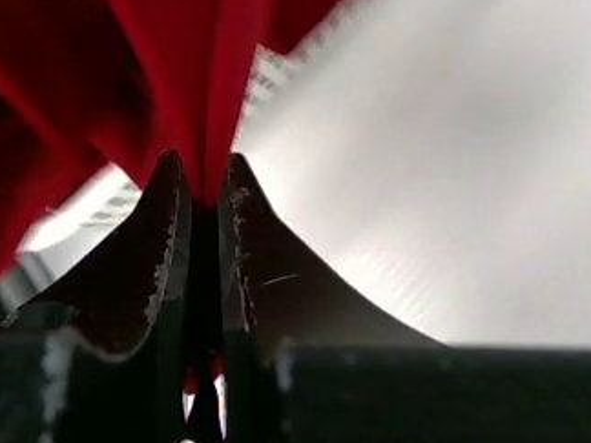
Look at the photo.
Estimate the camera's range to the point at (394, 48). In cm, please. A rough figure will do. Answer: Its depth is about 40 cm.
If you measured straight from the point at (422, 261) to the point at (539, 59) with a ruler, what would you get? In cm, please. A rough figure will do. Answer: Roughly 12 cm in a straight line.
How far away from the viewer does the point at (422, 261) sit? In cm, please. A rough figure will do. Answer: 36 cm, roughly.
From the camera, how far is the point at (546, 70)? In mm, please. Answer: Somewhere near 368 mm.
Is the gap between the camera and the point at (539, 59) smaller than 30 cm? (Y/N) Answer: N.
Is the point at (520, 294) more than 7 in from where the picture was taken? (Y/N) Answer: Y.
